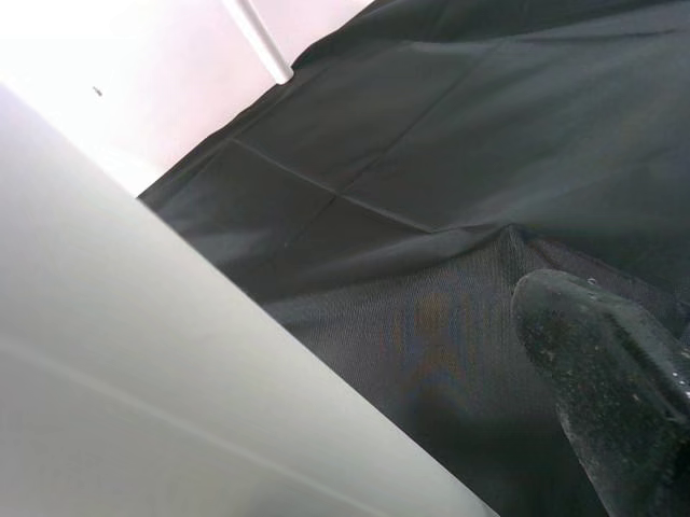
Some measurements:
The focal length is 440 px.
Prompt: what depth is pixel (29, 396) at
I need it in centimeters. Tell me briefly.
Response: Approximately 4.1cm.

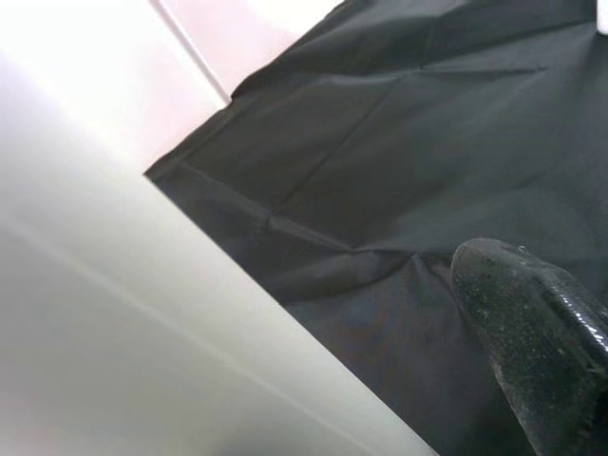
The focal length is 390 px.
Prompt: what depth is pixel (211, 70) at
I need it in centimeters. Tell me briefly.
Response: Approximately 64.9cm.

